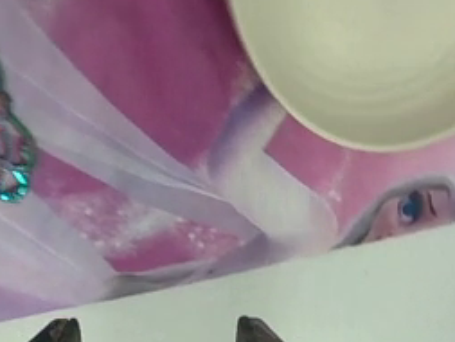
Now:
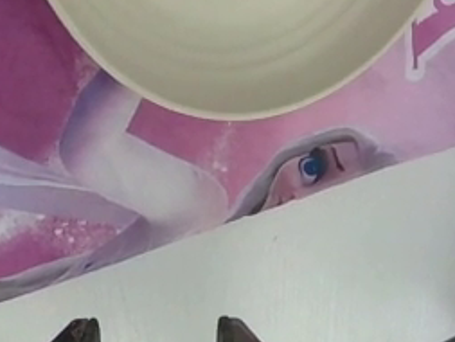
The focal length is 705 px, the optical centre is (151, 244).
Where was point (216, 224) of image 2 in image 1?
[323, 250]
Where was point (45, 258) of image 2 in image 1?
[176, 259]
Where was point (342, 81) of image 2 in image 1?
[454, 128]
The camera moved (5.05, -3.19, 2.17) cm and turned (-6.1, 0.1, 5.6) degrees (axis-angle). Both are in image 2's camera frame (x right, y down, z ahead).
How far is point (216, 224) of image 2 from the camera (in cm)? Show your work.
Same point in image 1: (323, 250)
Lens distortion: small
Without the rotation = (323, 250) rotated by (6.1, -0.1, -5.6) degrees = (319, 158)
Shift in x = 319 - 216 = 103 px
Pixels from centre = 319 - 151 = 168 px
Depth = (focal length × move right - pixels from centre × move ahead) / shift = (705 × 5.05 - 168 × 2.17) / 103 = (3560.25 - 364.56) / 103 = 3195.69 / 103 = 31.0 cm
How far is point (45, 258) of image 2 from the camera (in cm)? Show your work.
Same point in image 1: (176, 259)
Lens distortion: small
Without the rotation = (176, 259) rotated by (6.1, -0.1, -5.6) degrees = (173, 181)
Shift in x = 173 - 45 = 128 px
Pixels from centre = 173 - 151 = 22 px
Depth = (focal length × move right - pixels from centre × move ahead) / shift = (705 × 5.05 - 22 × 2.17) / 128 = (3560.25 - 47.74) / 128 = 3512.51 / 128 = 27.4 cm
